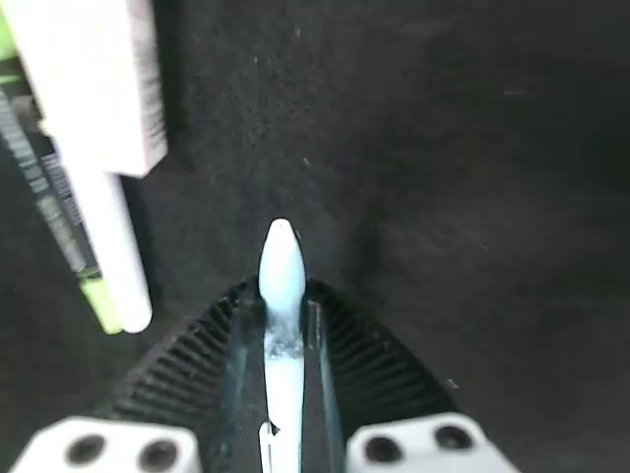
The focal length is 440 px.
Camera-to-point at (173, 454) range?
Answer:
7.5 centimeters
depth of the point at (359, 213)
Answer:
14.4 centimeters
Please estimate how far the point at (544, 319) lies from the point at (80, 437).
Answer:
15.1 centimeters
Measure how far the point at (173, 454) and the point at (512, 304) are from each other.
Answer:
12.7 centimeters
